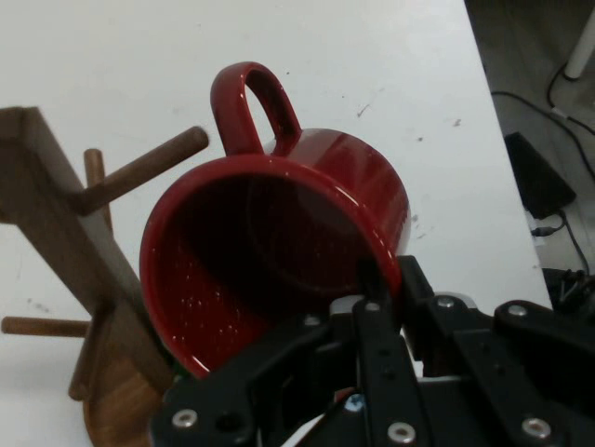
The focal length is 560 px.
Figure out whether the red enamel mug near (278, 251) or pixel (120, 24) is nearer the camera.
The red enamel mug near (278, 251).
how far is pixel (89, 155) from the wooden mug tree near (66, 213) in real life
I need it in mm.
83 mm.
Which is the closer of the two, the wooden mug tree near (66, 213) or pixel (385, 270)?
Pixel (385, 270).
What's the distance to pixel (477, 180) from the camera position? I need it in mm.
571 mm.
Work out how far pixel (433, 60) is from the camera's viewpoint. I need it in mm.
660 mm.
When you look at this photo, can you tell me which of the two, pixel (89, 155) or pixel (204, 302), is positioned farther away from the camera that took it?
Pixel (89, 155).
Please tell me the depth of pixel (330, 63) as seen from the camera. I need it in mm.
655 mm.
